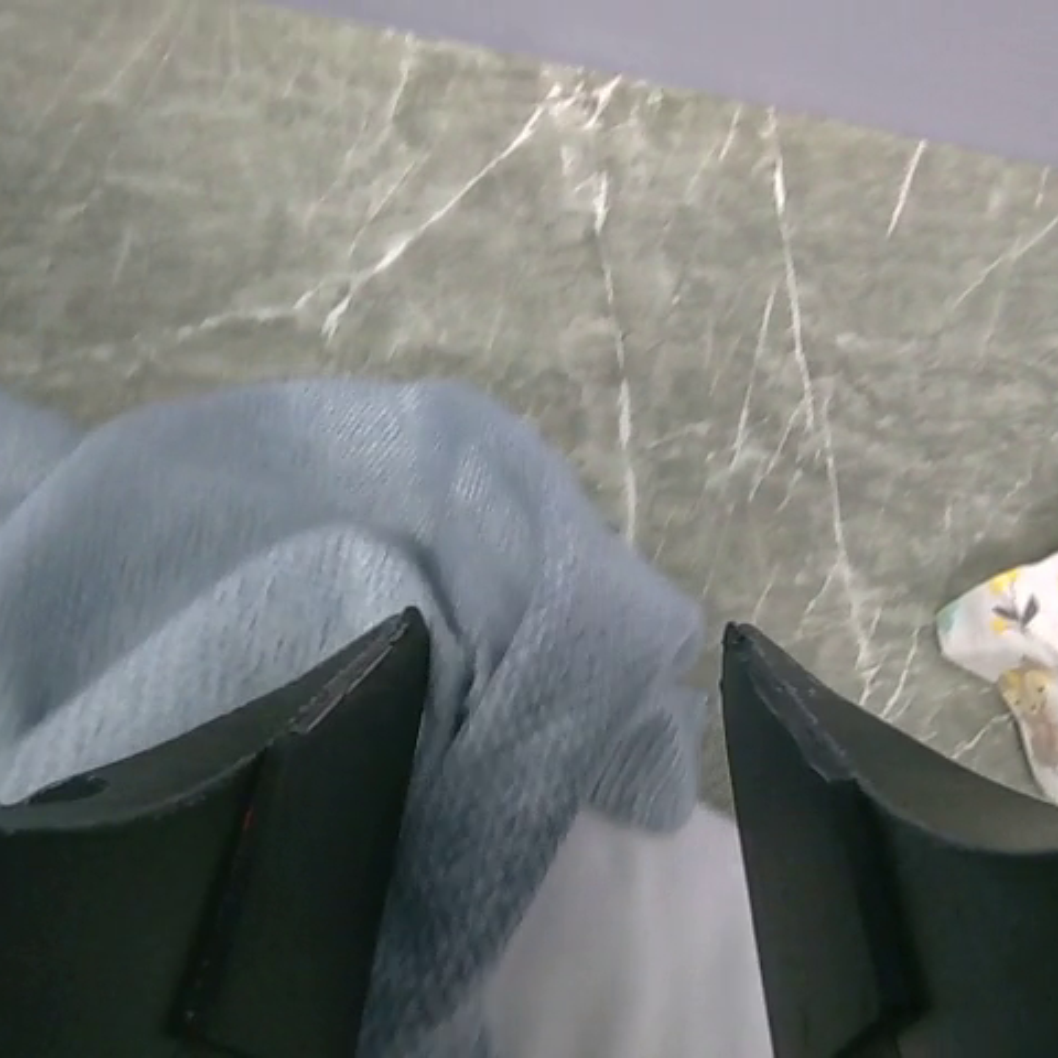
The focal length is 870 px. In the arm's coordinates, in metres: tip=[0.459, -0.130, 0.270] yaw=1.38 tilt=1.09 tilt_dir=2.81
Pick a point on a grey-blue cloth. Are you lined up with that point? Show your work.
Grey-blue cloth: pixel (122, 578)
Where the gripper would land if lowered vertically: (462, 673)
Offset right in the image: about -0.091 m
Offset up in the image: about 0.015 m
Image right, in the arm's axes = (cos(yaw), sin(yaw)) = (cos(1.38), sin(1.38)) = (0.190, 0.982)
Image up, in the arm's axes = (-sin(yaw), cos(yaw)) = (-0.982, 0.190)
Move = offset right * image right + offset up * image up = -0.091 * (0.190, 0.982) + 0.015 * (-0.982, 0.190) = (-0.032, -0.087) m
Goal = tip + move = (0.459, -0.130) + (-0.032, -0.087) = (0.427, -0.217) m
Length of the move = sqrt((-0.032)^2 + (-0.087)^2) = 0.093 m
Lined up (within 0.02 m)? 0.093 >= 0.02, so no
